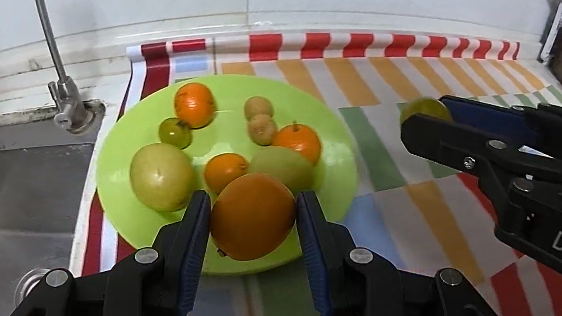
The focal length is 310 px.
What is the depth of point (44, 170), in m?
0.276
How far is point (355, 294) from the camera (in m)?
0.068
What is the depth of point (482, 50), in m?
0.445
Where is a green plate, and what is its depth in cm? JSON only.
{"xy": [136, 221], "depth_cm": 19.9}
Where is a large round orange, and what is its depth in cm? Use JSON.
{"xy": [252, 217], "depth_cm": 10.8}
